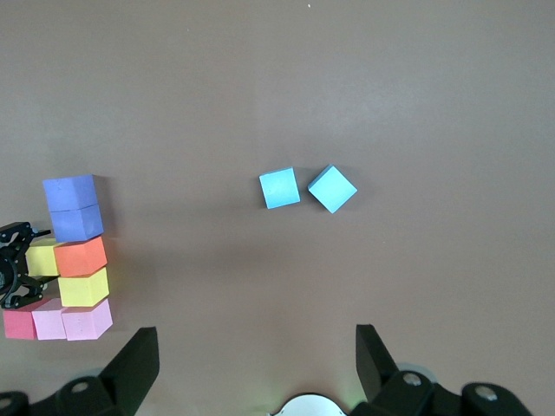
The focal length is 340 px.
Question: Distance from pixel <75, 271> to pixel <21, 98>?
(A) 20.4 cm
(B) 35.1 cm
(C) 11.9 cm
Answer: (B) 35.1 cm

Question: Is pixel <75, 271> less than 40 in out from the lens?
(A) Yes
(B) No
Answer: (A) Yes

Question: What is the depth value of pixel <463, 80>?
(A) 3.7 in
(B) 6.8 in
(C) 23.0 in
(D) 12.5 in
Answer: (C) 23.0 in

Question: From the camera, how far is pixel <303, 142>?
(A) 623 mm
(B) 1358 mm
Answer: (A) 623 mm

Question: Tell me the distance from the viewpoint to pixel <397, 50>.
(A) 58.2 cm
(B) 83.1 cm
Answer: (A) 58.2 cm

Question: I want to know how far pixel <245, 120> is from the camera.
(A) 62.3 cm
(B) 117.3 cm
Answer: (A) 62.3 cm

